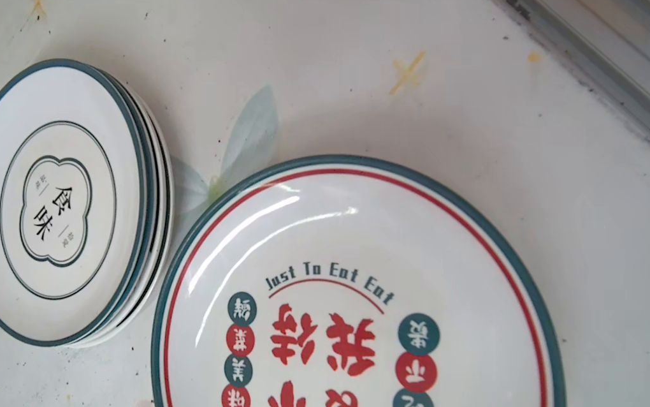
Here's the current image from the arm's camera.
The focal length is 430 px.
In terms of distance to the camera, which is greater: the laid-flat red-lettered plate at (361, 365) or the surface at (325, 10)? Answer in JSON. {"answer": "surface at (325, 10)"}
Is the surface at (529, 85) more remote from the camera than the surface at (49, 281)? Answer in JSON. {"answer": false}
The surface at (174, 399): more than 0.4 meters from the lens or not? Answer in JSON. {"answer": false}
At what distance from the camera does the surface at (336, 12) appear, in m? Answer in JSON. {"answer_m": 0.258}
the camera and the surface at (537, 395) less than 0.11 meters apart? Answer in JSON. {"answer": false}
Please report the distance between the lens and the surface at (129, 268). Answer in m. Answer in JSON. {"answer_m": 0.237}
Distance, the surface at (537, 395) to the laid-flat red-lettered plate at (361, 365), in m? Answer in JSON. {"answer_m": 0.074}
